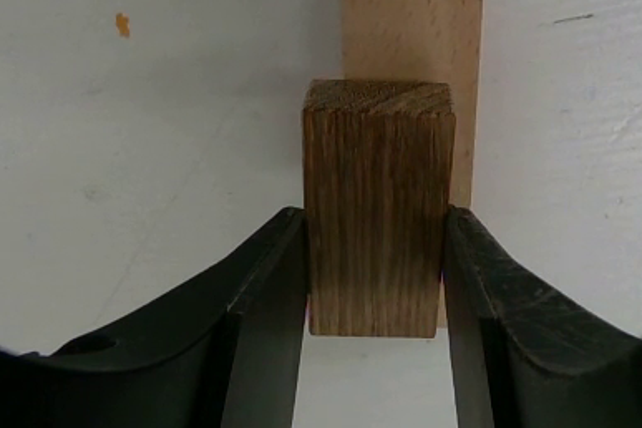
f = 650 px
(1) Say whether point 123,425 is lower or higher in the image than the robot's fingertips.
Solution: Lower.
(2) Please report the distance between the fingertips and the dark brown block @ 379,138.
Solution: 2.7 centimeters.
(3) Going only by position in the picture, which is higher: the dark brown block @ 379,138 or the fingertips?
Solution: The dark brown block @ 379,138.
